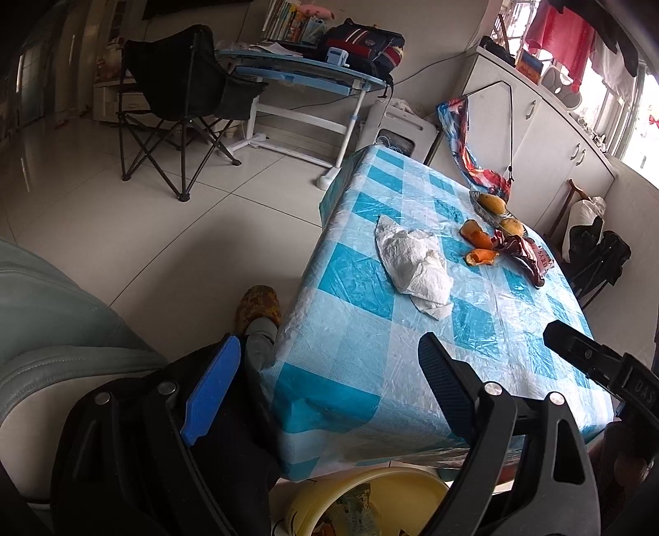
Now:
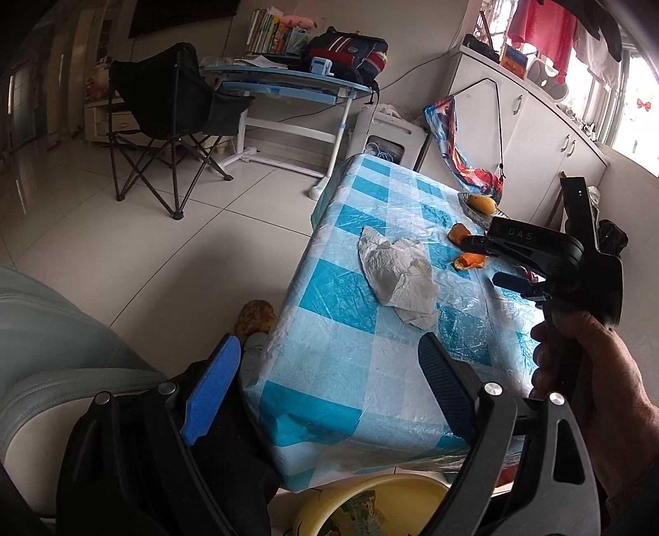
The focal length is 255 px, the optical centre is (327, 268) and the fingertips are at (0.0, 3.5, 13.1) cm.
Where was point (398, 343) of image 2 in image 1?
[414, 331]
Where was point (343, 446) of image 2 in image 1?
[354, 434]
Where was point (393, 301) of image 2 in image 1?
[410, 289]
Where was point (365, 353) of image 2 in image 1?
[383, 339]
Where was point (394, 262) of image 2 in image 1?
[411, 250]
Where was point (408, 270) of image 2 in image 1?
[425, 259]
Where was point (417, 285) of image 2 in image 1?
[433, 275]
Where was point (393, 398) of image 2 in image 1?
[410, 386]
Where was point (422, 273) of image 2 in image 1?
[437, 264]
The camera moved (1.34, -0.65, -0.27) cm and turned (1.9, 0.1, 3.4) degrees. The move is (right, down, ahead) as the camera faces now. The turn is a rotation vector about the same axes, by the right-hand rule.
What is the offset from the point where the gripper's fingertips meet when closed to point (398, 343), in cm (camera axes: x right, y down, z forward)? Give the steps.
Match in image 1: (414, 331)
Lens distortion: too large to triangulate
Depth ≈ 16.7 cm
Right of the camera ≈ 4.9 cm
Down from the camera ≈ 5.3 cm
From the fingertips = (right, down, depth) - fingertips = (4.9, 5.3, 16.7) - (0.0, 3.5, 13.1) = (4.9, 1.8, 3.6) cm
Between the fingers? no
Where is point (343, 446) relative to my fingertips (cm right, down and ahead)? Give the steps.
Match in image 1: (354, 434)
Lens distortion: too large to triangulate
Depth ≈ 13.4 cm
Right of the camera ≈ 1.0 cm
Down from the camera ≈ 11.4 cm
From the fingertips = (right, down, depth) - fingertips = (1.0, 11.4, 13.4) - (0.0, 3.5, 13.1) = (1.0, 7.9, 0.3) cm
Between the fingers? no
